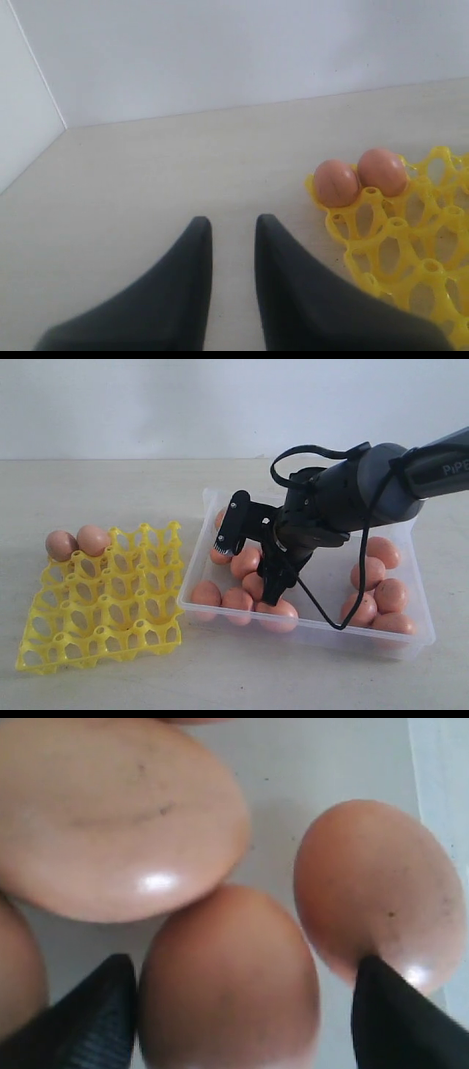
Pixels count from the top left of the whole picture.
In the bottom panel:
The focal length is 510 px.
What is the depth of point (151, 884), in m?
0.09
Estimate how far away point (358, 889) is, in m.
0.12
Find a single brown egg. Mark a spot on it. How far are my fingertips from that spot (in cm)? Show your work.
Where the fingertips would meet: at (248, 990), depth ≈ 12.0 cm
Single brown egg: at (228, 1003), depth ≈ 10.4 cm
Forward = object depth − fingertip depth = 10.4 − 12.0 = -1.6 cm
Right of the fingertips ≈ -0.4 cm
Down from the fingertips ≈ -0.2 cm
Distance = √(forward² + right² + down²) = √((-1.6)² + (-0.4)² + (-0.2)²) = 1.7 cm
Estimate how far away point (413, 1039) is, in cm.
8.6
